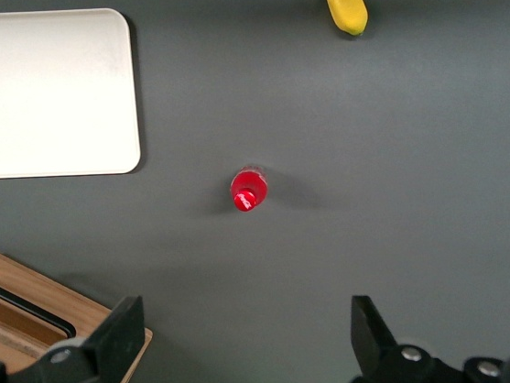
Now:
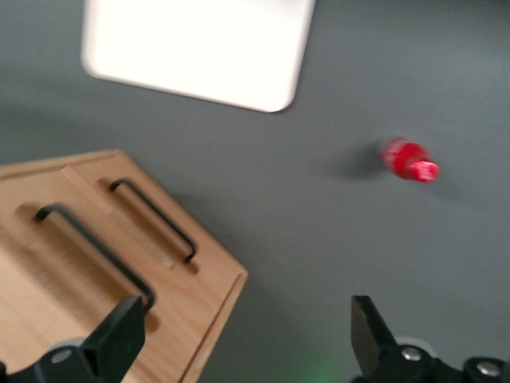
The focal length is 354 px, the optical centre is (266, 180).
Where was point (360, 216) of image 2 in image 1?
[241, 247]
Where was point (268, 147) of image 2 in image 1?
[135, 205]
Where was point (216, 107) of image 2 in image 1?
[74, 181]
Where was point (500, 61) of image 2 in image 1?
[317, 75]
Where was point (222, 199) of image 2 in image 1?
[106, 267]
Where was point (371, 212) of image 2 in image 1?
[250, 240]
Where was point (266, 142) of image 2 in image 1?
[132, 201]
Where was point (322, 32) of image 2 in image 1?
[152, 87]
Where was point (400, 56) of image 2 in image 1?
[229, 91]
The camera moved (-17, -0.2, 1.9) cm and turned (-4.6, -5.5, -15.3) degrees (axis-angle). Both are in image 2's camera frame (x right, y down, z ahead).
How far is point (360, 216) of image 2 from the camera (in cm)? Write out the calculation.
Same point in image 1: (241, 247)
Lens distortion: small
With the camera's turn undone = (241, 247) rotated by (4.6, 5.5, 15.3) degrees = (262, 214)
Parallax in x = 262 - 360 = -98 px
Pixels from centre = 262 - 266 = -4 px
Depth = (focal length * move right - pixels from centre * move ahead) / parallax = (354 * (-17) - (-4) * 1.9) / (-98) = (-6018 - (-7.6)) / (-98) = -6010.4 / (-98) = 61.3 cm
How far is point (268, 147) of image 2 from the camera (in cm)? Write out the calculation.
Same point in image 1: (135, 205)
Lens distortion: small
With the camera's turn undone = (135, 205) rotated by (4.6, 5.5, 15.3) degrees = (174, 147)
Parallax in x = 174 - 268 = -94 px
Pixels from centre = 174 - 266 = -92 px
Depth = (focal length * move right - pixels from centre * move ahead) / parallax = (354 * (-17) - (-92) * 1.9) / (-94) = (-6018 - (-174.8)) / (-94) = -5843.2 / (-94) = 62.2 cm
